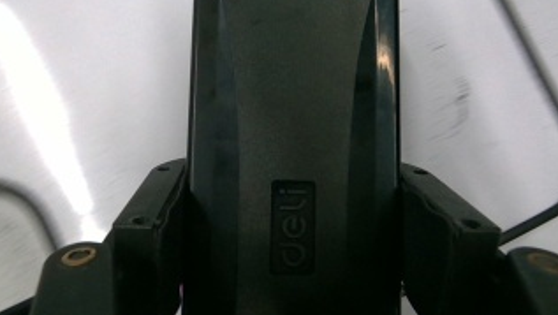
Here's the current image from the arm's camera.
sensor-to-spot at (180,80) distance: 11.6 centimetres.
camera depth of the spot at (71,139): 11.0 centimetres.
distance between the spot at (488,64) and the spot at (180,80): 10.0 centimetres.
excess range of the spot at (488,64) relative to the spot at (470,247): 6.7 centimetres.
